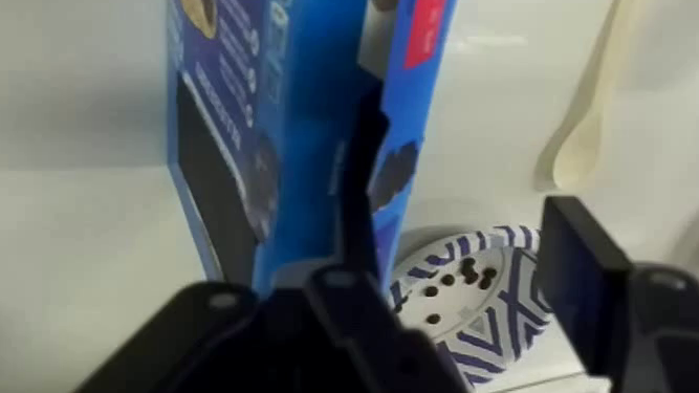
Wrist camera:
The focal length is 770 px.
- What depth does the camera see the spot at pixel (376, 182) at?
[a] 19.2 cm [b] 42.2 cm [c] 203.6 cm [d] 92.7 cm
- a
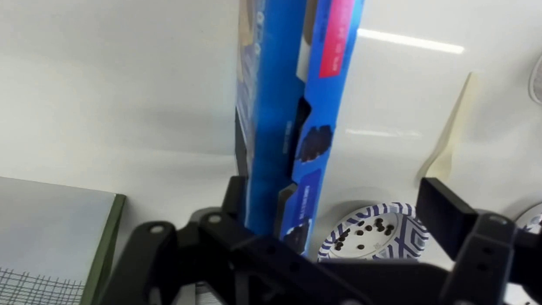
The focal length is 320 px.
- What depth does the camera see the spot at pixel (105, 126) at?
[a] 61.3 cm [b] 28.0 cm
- b
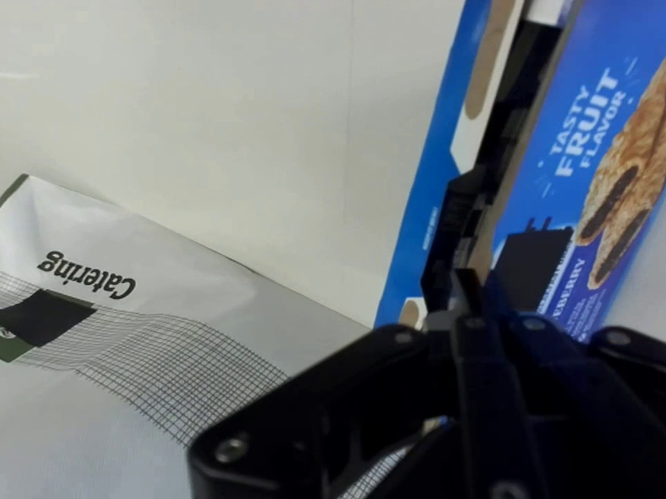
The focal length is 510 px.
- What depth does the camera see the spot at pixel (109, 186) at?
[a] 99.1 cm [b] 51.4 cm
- b
